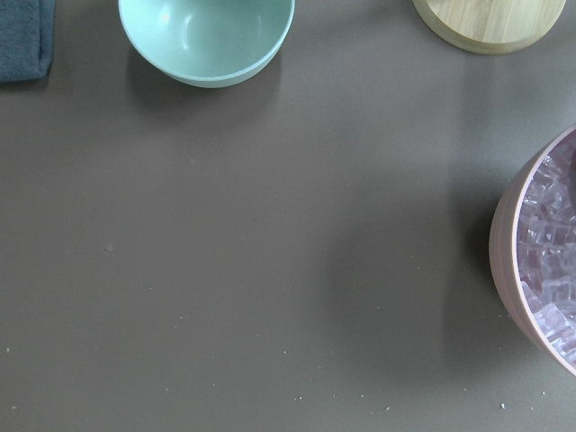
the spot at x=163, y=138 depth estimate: 36.4cm
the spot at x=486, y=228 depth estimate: 36.4cm
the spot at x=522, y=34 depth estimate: 37.1cm
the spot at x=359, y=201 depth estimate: 36.3cm
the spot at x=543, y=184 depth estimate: 30.6cm
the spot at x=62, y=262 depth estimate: 35.0cm
